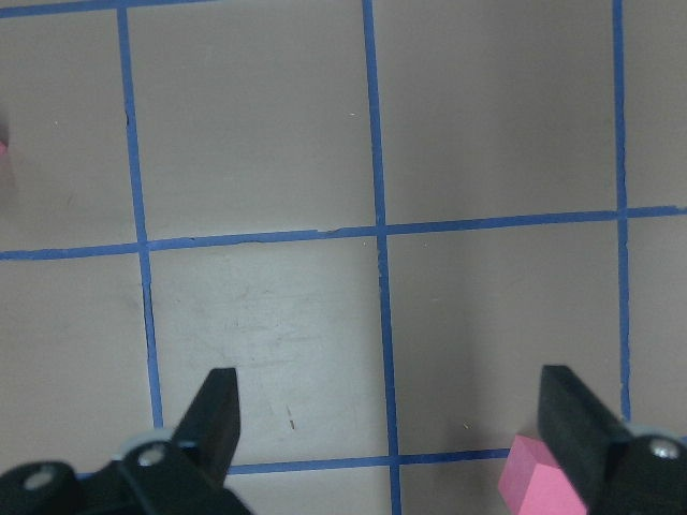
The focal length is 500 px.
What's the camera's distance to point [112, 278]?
50.4 centimeters
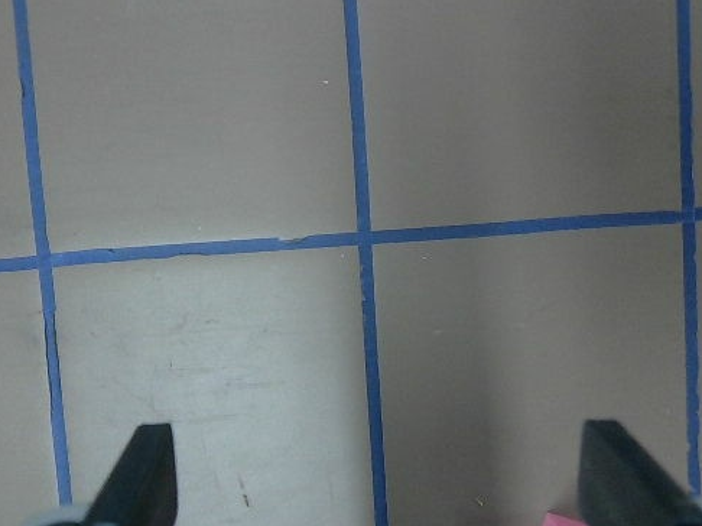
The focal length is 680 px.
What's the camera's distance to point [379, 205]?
50.0 centimeters
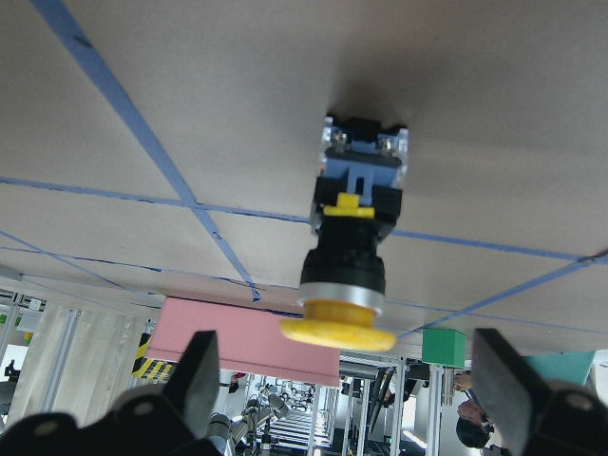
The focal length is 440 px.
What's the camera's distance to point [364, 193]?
14.6 centimeters
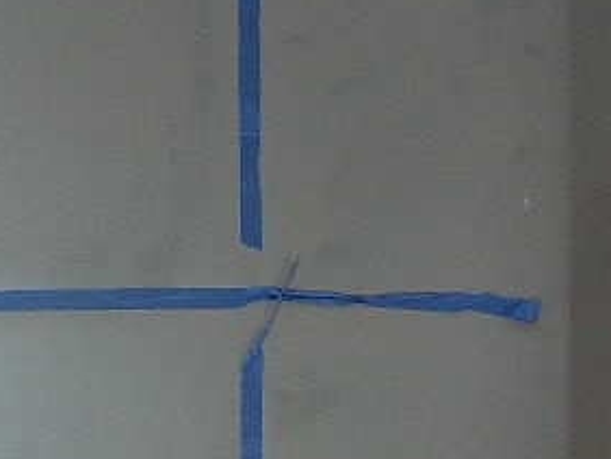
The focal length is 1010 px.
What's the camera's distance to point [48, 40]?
45.9 centimeters
